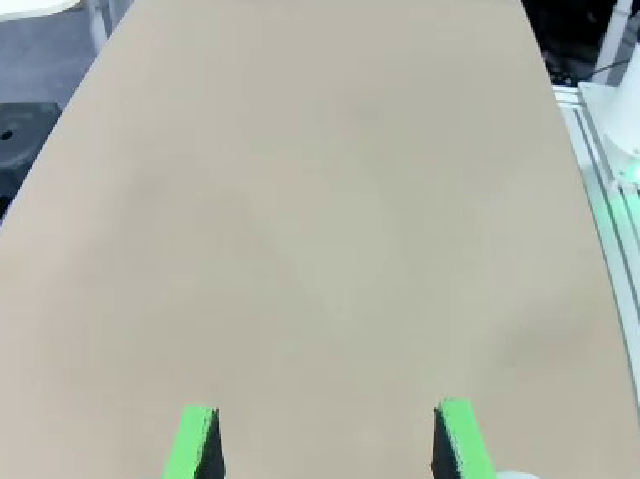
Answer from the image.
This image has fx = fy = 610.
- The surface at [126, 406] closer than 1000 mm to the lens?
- yes
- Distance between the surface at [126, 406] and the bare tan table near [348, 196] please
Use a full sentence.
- From the surface at [126, 406] to the bare tan table near [348, 196] it is 285 mm.
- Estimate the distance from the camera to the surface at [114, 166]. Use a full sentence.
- Looking through the camera, the surface at [114, 166] is about 620 mm away.
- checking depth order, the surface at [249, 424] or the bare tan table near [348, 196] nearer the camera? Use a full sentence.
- Comparing the surface at [249, 424] with the bare tan table near [348, 196], the nearer to the camera is the surface at [249, 424].
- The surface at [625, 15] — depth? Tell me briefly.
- The surface at [625, 15] sits 1832 mm from the camera.
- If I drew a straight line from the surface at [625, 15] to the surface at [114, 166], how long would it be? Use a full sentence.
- In the real scene, the surface at [625, 15] and the surface at [114, 166] are separated by 1898 mm, point to point.
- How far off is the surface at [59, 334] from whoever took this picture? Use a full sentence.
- From the viewpoint of this photo, the surface at [59, 334] is 482 mm away.
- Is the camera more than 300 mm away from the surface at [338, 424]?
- yes
